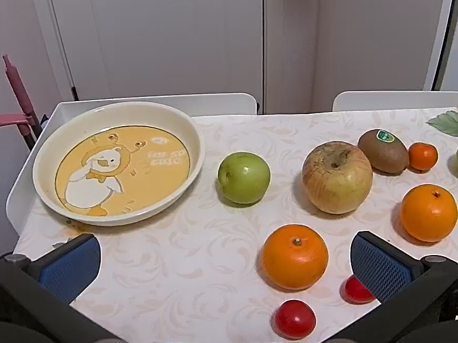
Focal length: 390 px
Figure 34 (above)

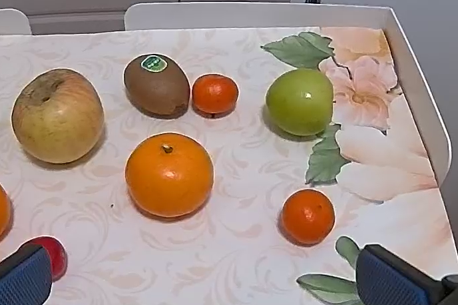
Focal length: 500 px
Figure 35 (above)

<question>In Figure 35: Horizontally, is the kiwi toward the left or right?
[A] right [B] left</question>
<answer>[B]</answer>
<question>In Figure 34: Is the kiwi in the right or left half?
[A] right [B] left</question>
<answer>[A]</answer>
